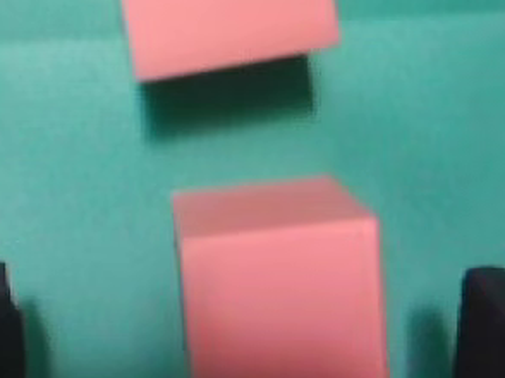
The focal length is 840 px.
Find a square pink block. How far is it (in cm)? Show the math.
Location: (282, 284)
Opposite edges: (186, 315), (381, 294)
Size in the image = sqrt((381 - 186)**2 + (315 - 294)**2) = 196 px
True size ~ 2.9 cm
Depth = focal length * true size / size in the image = 840 * 2.9 / 196 = 12.4 cm
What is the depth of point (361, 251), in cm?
12.4
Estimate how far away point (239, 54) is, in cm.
12.1
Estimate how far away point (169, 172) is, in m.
0.15
